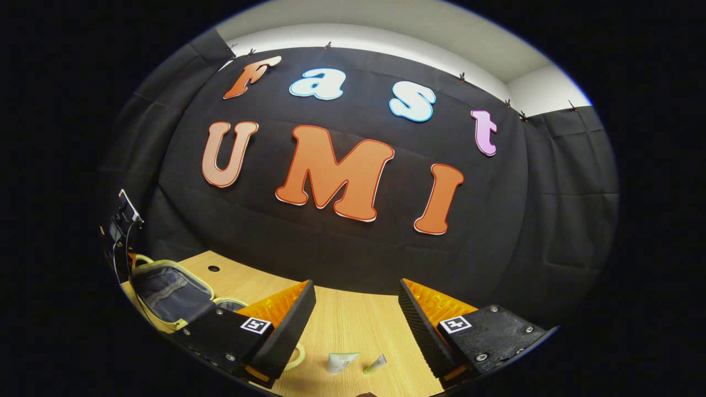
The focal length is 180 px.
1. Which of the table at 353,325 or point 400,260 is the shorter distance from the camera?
The table at 353,325
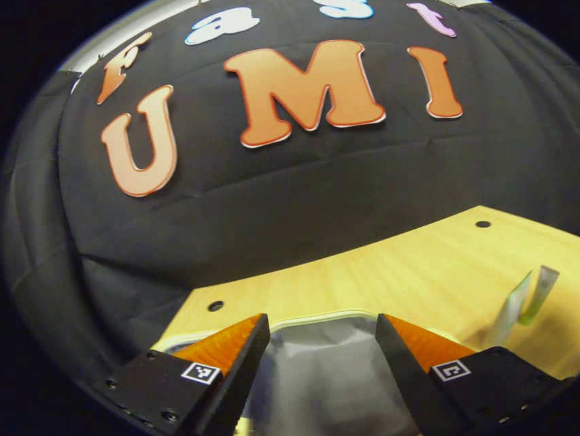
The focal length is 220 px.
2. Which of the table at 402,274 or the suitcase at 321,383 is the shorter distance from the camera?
The suitcase
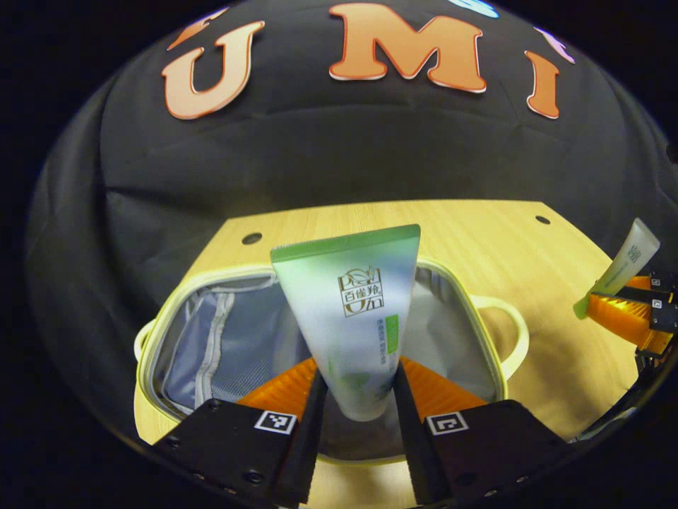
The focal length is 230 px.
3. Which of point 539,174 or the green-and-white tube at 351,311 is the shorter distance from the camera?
The green-and-white tube at 351,311
